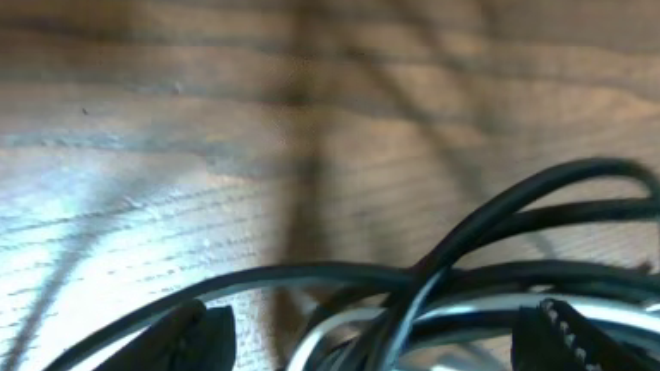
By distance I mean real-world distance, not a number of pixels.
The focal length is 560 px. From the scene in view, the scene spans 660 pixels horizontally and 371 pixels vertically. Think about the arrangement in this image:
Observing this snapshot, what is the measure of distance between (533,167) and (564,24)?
0.179 ft

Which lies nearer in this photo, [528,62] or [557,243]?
[528,62]

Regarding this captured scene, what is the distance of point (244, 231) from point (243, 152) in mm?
24

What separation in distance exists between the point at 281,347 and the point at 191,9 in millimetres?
106

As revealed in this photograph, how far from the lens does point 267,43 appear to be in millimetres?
150

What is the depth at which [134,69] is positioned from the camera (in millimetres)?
138

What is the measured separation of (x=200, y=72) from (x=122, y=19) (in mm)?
22

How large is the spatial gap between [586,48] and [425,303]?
0.130 meters

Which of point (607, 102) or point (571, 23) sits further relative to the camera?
point (607, 102)

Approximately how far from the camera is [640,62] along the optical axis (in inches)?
8.65

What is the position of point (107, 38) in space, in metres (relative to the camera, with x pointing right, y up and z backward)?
(-0.052, 0.035, -0.133)

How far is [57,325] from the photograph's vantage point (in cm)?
15.0

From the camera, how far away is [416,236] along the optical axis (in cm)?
19.3

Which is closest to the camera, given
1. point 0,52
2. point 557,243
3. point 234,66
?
point 0,52

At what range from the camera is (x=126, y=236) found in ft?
0.492

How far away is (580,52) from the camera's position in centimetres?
20.2

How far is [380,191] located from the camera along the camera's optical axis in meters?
0.181

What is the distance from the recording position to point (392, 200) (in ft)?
0.604

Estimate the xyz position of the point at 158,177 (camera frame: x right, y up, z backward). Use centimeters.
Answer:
(-4.4, 0.2, -14.9)

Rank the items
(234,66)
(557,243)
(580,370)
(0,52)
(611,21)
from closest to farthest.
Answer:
(580,370), (0,52), (234,66), (611,21), (557,243)

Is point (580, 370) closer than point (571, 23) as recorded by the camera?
Yes

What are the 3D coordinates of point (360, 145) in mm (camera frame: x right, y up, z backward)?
(10, 13, -173)

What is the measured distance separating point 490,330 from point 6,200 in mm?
118
